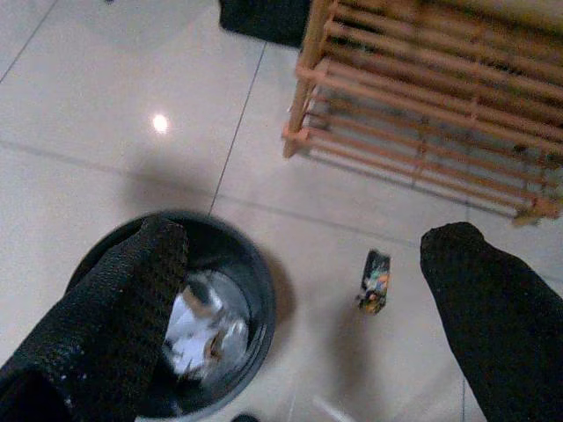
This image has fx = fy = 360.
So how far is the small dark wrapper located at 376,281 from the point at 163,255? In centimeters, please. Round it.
Just about 63 cm.

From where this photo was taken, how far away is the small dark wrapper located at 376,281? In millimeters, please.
Around 668 mm.

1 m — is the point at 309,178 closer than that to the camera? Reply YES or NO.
YES

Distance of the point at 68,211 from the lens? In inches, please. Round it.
Somewhere near 27 in.

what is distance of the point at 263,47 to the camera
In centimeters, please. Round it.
89 cm, roughly.

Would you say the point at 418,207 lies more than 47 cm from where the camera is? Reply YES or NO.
YES

